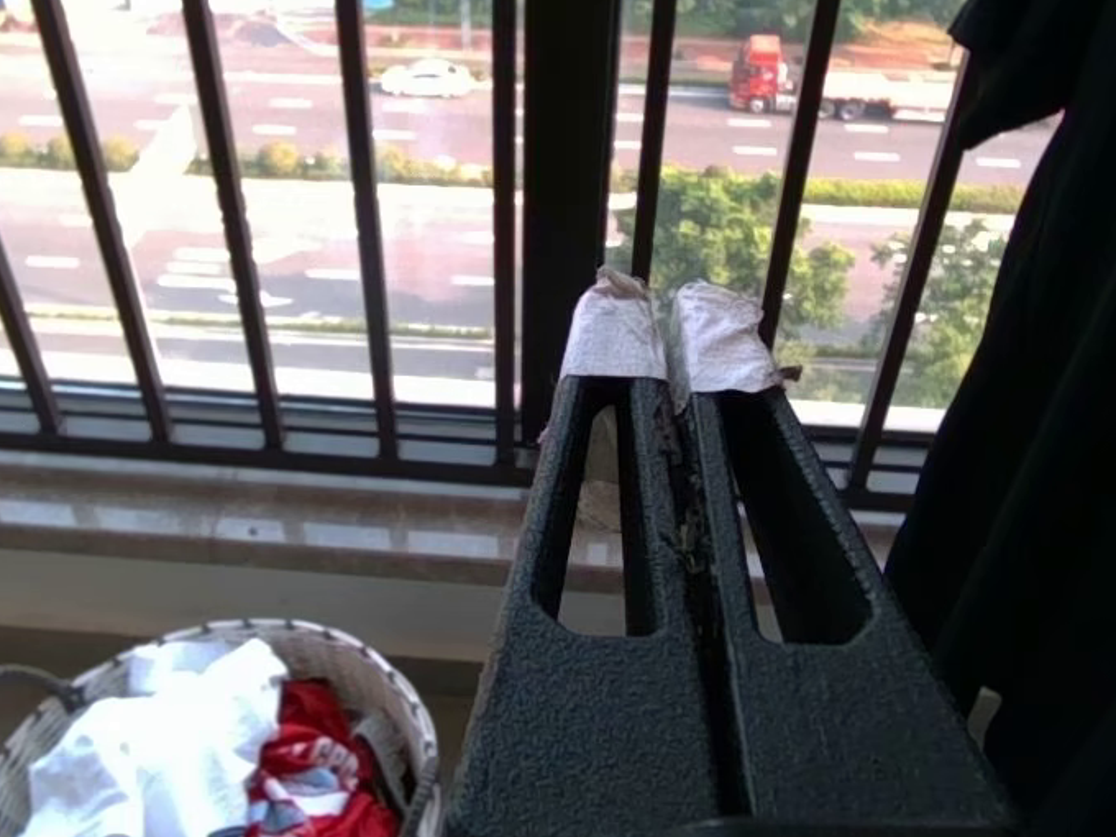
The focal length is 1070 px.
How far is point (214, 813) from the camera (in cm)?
54.6
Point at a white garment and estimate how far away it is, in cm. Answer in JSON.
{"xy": [146, 770], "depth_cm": 54.0}
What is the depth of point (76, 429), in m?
1.25
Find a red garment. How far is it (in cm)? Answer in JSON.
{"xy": [322, 831], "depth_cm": 58.0}
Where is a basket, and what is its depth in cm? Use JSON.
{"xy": [322, 655], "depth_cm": 68.8}
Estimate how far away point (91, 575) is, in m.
1.31
